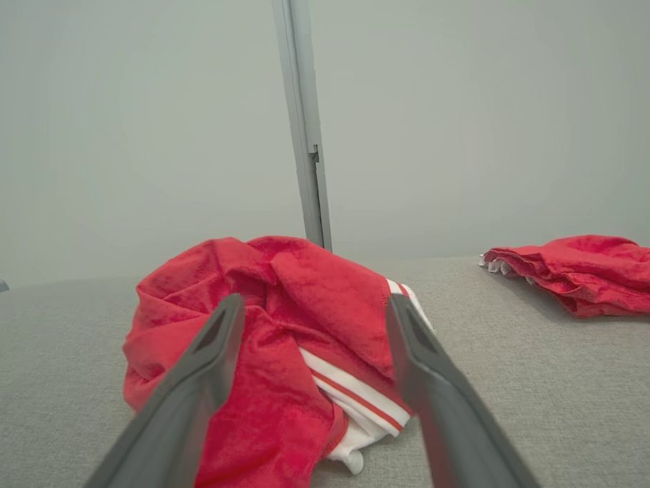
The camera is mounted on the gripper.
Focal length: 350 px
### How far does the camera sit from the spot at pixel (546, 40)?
62.1 centimetres

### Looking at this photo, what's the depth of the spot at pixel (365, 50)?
67.4 centimetres

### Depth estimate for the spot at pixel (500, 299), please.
35.9 centimetres

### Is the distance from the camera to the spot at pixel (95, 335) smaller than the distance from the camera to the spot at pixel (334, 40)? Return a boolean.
true

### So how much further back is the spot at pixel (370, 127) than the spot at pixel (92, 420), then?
46.9 centimetres

